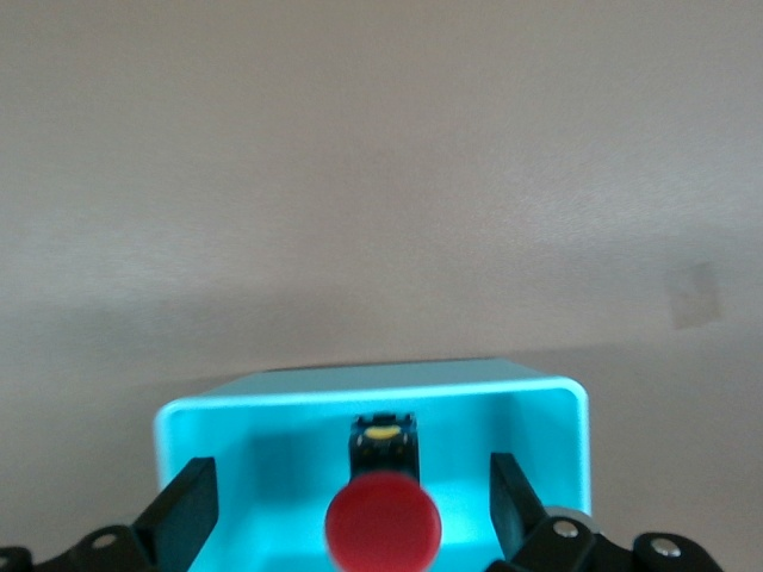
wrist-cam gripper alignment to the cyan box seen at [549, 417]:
2.8 inches right / 0.5 inches up
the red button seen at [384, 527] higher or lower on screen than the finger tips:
lower
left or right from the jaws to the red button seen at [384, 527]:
right
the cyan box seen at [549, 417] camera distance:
6.9 inches
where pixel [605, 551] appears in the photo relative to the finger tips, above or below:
below
